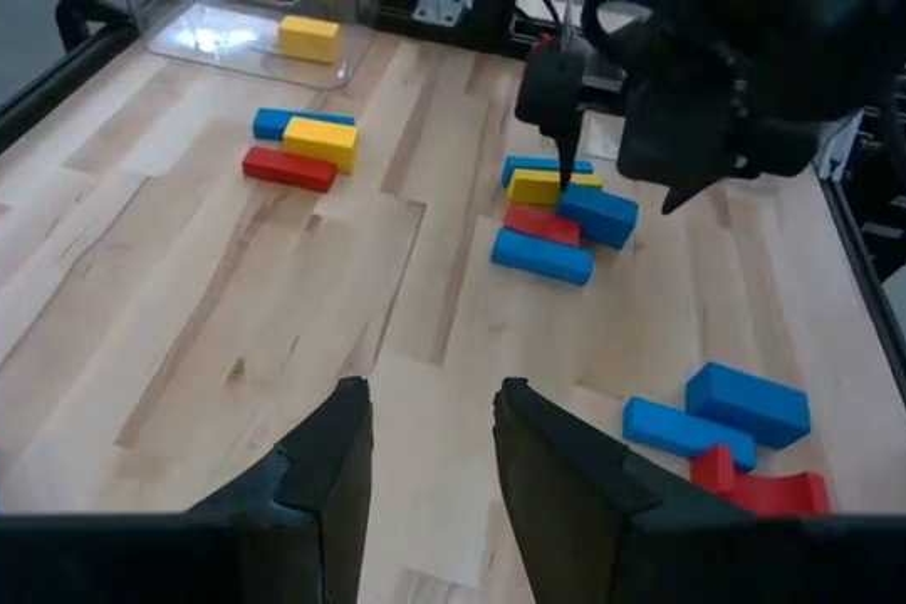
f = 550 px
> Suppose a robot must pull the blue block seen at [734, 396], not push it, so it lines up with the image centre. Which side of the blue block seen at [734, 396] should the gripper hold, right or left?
left
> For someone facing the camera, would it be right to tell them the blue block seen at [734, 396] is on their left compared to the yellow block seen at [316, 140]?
yes
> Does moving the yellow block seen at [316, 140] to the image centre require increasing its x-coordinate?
yes
